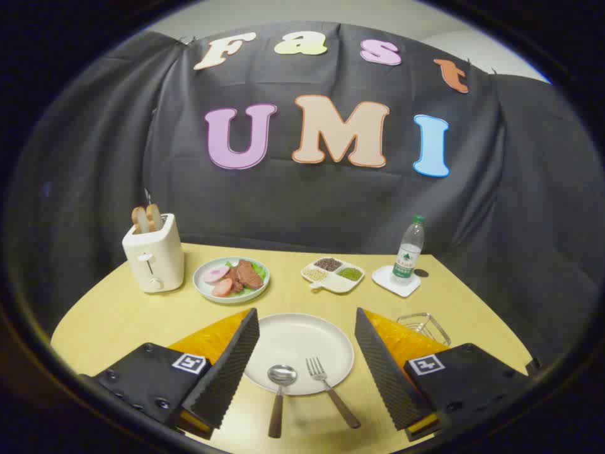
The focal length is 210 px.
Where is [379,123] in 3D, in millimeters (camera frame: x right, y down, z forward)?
(267, -429, 614)

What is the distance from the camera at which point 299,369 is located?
0.263m

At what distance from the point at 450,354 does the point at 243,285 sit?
0.495 meters

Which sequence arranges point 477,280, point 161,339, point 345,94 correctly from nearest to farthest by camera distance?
1. point 161,339
2. point 345,94
3. point 477,280

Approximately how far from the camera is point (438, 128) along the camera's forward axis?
596 millimetres

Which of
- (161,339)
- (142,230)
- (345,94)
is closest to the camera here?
(161,339)

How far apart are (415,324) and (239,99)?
3.121ft

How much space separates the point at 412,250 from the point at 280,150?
557mm

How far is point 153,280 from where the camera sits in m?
0.393

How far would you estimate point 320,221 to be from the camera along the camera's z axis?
76.5 centimetres

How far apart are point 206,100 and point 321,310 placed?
888mm

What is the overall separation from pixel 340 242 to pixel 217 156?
60.2 centimetres

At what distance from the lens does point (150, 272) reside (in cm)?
38.5

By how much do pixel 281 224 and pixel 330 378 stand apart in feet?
2.026

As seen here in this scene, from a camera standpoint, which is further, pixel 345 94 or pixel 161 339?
pixel 345 94

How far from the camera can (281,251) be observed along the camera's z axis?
811 millimetres

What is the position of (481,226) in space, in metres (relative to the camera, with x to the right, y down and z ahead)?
(0.809, -0.014, 0.677)

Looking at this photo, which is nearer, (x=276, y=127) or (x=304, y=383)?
(x=304, y=383)

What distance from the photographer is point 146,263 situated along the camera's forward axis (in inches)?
14.61

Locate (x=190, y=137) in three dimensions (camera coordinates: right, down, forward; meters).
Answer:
(-0.433, -0.395, 0.633)

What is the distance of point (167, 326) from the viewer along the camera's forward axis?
0.322m

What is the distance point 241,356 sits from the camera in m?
0.092

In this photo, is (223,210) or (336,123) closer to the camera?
(336,123)
